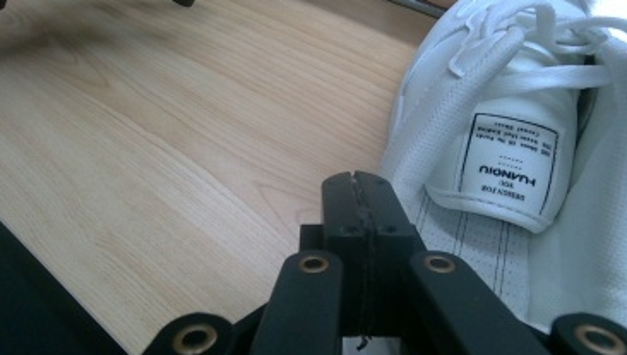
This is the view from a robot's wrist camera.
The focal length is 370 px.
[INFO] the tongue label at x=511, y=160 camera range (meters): 0.161
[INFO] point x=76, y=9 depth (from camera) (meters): 0.319
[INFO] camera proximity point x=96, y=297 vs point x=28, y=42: point x=96, y=297
